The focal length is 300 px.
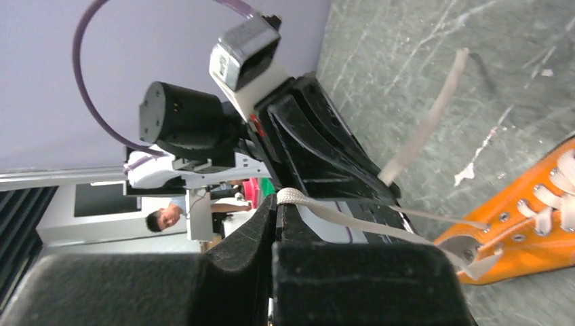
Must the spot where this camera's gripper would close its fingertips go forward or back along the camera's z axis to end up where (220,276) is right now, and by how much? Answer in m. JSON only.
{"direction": "back", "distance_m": 0.107}

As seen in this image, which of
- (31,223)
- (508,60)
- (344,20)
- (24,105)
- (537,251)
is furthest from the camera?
(31,223)

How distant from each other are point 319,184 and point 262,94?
91 mm

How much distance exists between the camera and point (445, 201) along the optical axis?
37.6 cm

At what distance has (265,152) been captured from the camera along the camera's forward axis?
9.87 inches

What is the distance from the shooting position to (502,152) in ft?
0.984

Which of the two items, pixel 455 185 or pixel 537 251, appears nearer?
pixel 537 251

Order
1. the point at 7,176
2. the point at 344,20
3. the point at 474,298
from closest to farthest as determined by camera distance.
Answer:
the point at 474,298
the point at 344,20
the point at 7,176

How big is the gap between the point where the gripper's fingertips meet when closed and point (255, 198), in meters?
1.359

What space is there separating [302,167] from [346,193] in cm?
4.5

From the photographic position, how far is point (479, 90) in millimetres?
321

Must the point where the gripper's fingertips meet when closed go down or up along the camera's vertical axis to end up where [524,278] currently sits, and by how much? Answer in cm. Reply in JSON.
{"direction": "down", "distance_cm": 9.5}

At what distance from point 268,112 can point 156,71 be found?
1.901ft

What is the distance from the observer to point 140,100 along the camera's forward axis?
28.65 inches

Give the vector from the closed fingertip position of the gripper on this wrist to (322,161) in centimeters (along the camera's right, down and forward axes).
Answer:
(3.1, -1.8, 9.9)

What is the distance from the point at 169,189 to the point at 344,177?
408mm

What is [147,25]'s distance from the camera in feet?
2.037

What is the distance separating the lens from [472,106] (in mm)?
329

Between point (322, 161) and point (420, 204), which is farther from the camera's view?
point (420, 204)

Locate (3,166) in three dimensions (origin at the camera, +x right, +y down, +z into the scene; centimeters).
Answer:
(-77.8, 1.4, 78.4)

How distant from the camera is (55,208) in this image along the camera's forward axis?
3150 millimetres

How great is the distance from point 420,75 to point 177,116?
12.85 inches

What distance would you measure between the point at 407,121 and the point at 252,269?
43.1 cm

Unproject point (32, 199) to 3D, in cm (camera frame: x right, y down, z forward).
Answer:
(-270.3, 39.1, 301.8)

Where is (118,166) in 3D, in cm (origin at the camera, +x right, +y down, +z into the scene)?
(-51.6, 1.3, 86.5)

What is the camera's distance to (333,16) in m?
0.660

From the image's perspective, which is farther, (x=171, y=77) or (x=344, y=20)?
(x=171, y=77)
